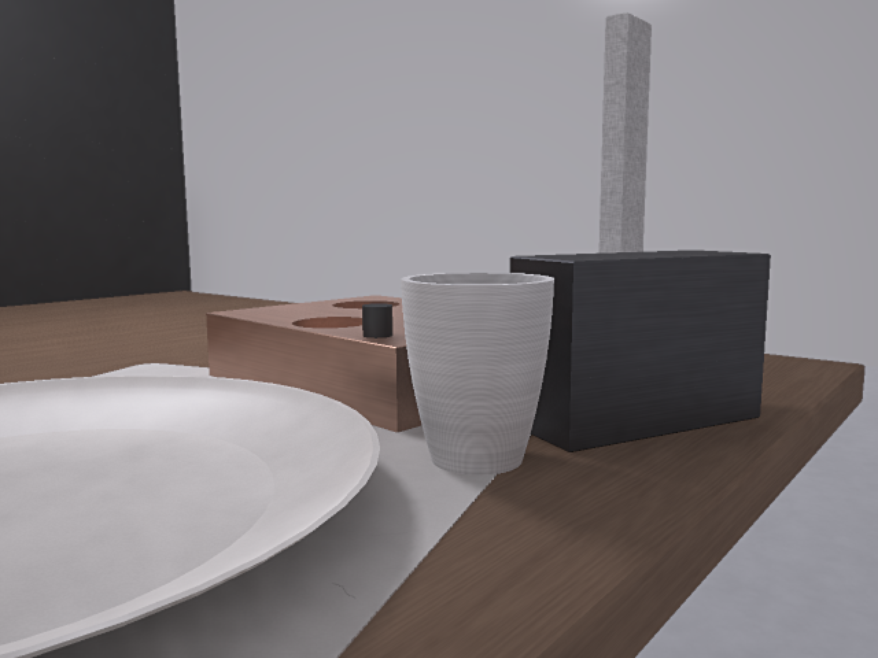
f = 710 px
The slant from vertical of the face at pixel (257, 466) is 89 degrees.
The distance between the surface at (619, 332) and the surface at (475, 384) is 83 mm.
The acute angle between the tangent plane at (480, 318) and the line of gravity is 4 degrees.
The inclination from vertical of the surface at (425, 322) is 5 degrees.
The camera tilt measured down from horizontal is 9 degrees.
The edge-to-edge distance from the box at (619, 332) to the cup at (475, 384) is 8 mm.
